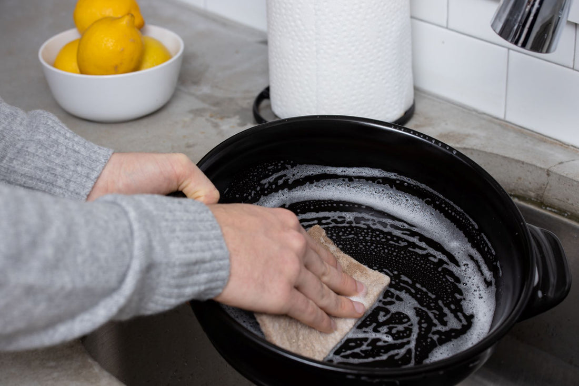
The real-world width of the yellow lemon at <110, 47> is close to 6.1 centimeters.
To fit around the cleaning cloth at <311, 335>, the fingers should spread 9.2 centimeters.
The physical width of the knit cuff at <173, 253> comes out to 7.7 centimeters.
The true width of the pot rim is 25.1 centimeters.
